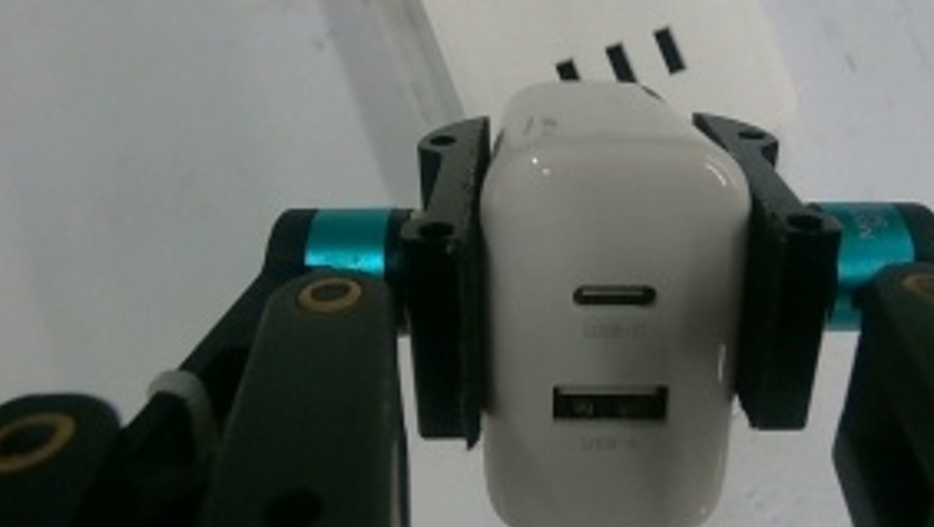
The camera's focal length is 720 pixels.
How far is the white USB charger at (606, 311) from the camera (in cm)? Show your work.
Physical size: about 3.2 cm
Endpoints: (488, 311), (736, 311)
Apparent size = 736 - 488 = 248 px
Depth = focal length * physical size / apparent size = 720 * 3.2 / 248 = 9.3 cm
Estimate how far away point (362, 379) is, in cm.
6.4
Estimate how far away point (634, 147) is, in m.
0.087
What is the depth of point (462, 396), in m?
0.090
